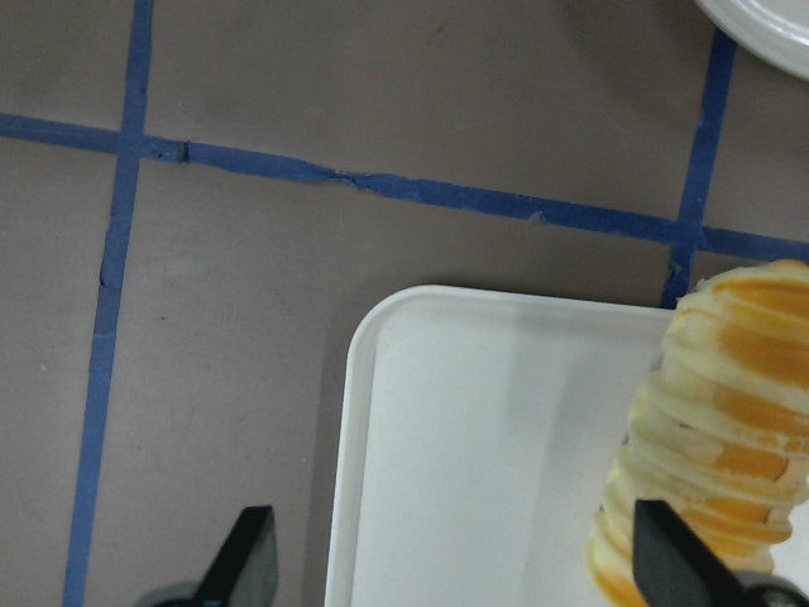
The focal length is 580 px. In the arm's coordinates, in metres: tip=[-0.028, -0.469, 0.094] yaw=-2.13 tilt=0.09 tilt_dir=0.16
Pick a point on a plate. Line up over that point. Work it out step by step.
Plate: pixel (487, 401)
Going straight down, the gripper lands at: (449, 435)
Gap right in the image ≈ 0.017 m
Gap up in the image ≈ 0.014 m
Image right, in the arm's axes = (cos(yaw), sin(yaw)) = (cos(-2.13), sin(-2.13)) = (-0.531, -0.848)
Image up, in the arm's axes = (-sin(yaw), cos(yaw)) = (0.848, -0.531)
Move = gap right × image right + gap up × image up = 0.017 × (-0.531, -0.848) + 0.014 × (0.848, -0.531) = (0.003, -0.022) m
New position = tip + move = (-0.028, -0.469) + (0.003, -0.022) = (-0.025, -0.491) m
Distance to move = √(0.003² + (-0.022)²) = 0.022 m
Already lined up (within 0.02 m)? 0.022 ≥ 0.02, so no
